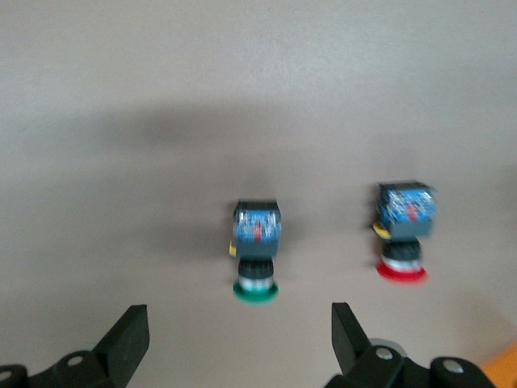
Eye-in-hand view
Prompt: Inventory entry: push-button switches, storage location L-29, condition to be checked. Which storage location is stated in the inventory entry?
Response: L-29

Prompt: Figure out the distance from the fingertips to the green-capped button at column 257, row 253. [cm] Just the number.
Response: 7.9

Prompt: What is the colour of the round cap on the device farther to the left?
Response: Green

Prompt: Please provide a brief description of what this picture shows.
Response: Two small devices resembling push-button switches lie on a plain surface, with the dark fingers of a gripper visible at the lower edge.

Prompt: How close are the fingertips to the red-capped button at column 403, row 234, distance-wise in cm? Just the number.
Response: 14.2

